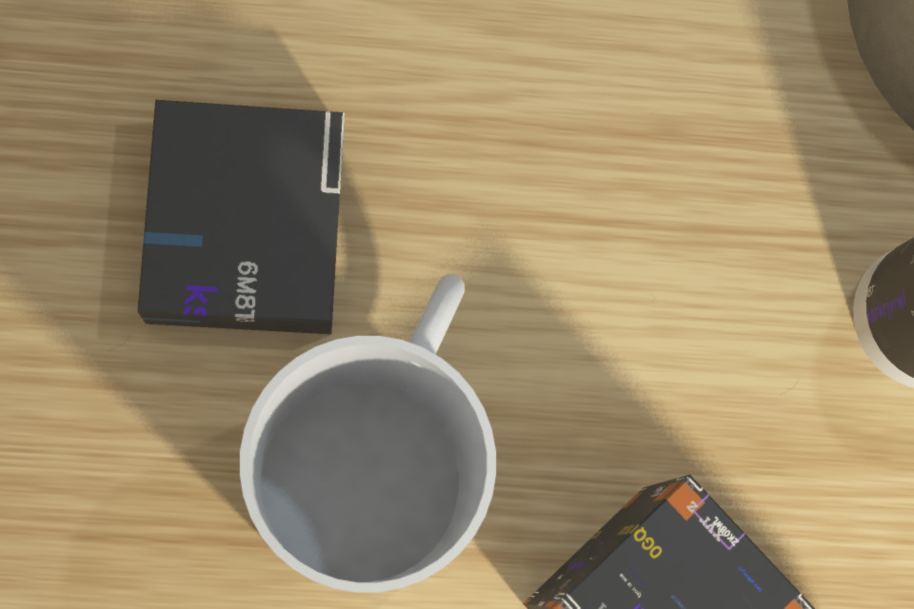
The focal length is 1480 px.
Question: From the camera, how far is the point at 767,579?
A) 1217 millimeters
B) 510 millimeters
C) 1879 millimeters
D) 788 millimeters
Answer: B

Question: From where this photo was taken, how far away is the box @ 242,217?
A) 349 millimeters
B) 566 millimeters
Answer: B

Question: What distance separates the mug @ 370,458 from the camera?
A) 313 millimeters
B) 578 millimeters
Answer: B

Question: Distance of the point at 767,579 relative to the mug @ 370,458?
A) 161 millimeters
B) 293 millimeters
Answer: A

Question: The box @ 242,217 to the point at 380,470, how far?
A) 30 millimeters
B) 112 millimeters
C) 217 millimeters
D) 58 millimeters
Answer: B

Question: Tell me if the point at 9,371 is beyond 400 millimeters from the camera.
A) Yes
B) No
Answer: A

